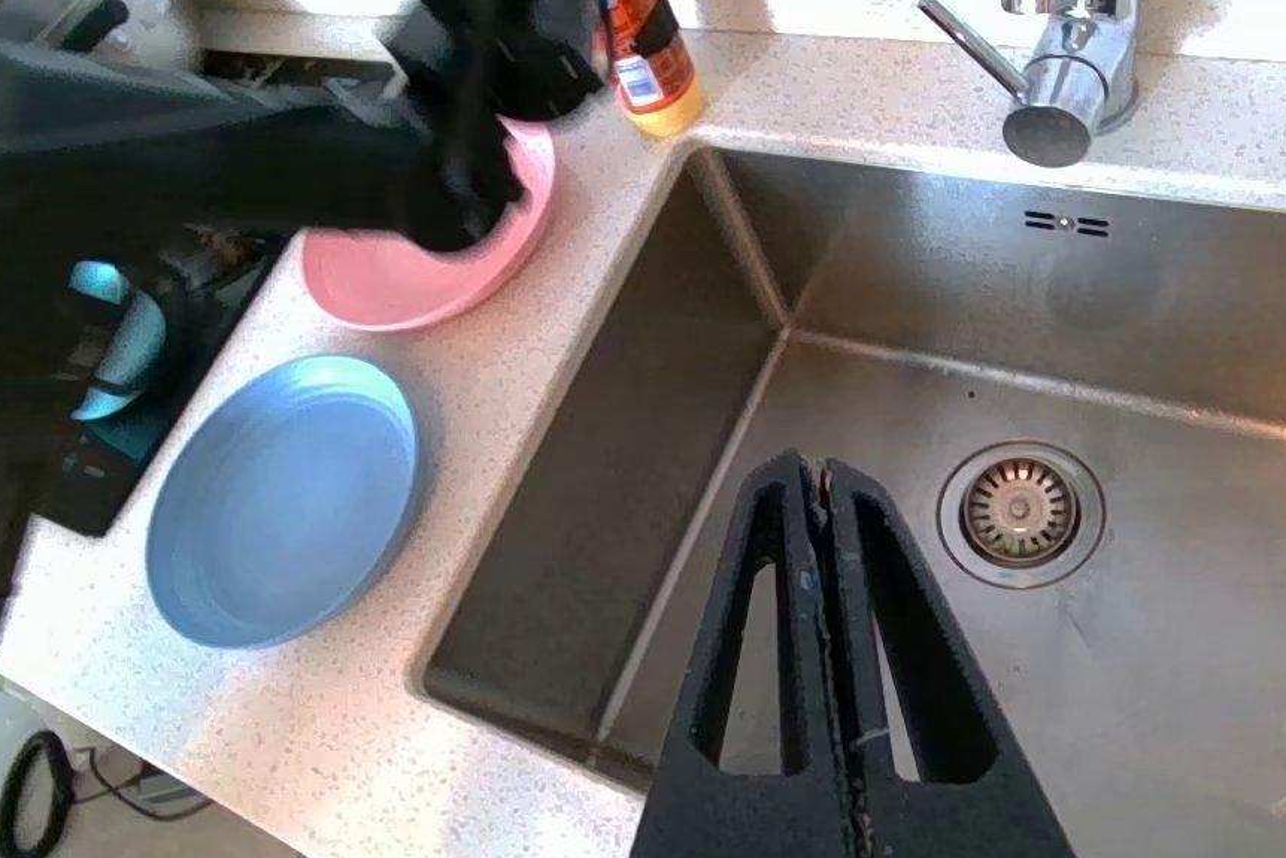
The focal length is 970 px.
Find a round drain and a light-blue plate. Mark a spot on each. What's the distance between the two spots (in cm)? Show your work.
Round drain: pixel (1021, 508), depth ≈ 67.5 cm
Light-blue plate: pixel (284, 505), depth ≈ 61.7 cm
Gap in the image plane ≈ 49.1 cm
Depth gap = 67.5 - 61.7 = 5.8 cm
Total distance = √(gap in the image plane² + depth gap²) = √(49.1² + 5.8²) = 49.4 cm
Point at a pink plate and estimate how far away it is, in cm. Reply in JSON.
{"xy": [384, 284], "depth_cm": 66.8}
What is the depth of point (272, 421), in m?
0.643
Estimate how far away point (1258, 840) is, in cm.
55.7
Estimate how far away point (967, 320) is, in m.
0.680
